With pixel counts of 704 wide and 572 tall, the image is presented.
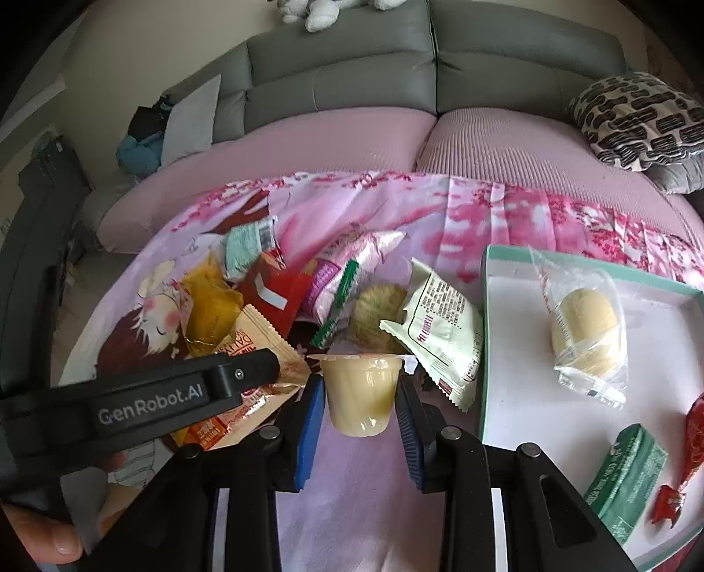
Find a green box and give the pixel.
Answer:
(624, 479)

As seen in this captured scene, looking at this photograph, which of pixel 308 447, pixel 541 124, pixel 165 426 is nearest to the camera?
pixel 165 426

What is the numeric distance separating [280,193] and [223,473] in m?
0.357

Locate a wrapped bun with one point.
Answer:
(585,325)

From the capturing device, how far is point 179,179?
2.222ft

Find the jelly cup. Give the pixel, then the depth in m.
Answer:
[361,396], 0.110 m

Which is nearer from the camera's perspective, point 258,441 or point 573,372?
point 258,441

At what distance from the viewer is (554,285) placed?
0.456 feet

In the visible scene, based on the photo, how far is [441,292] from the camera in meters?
0.150

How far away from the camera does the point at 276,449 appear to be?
0.241ft

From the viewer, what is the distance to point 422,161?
0.419m

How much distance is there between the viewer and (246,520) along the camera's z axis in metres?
0.043

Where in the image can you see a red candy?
[691, 445]

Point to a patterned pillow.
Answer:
(637, 118)

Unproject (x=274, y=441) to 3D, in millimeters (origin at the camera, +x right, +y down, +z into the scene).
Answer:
(-26, 41, 74)

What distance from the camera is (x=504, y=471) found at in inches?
2.47

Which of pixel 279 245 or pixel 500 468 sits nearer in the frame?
pixel 500 468

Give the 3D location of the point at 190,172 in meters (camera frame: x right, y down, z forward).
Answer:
(-0.531, -0.441, 0.660)

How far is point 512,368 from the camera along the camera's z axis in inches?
5.82

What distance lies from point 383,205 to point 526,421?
245mm

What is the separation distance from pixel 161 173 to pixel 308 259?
3.777 feet

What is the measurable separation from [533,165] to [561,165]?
58 millimetres
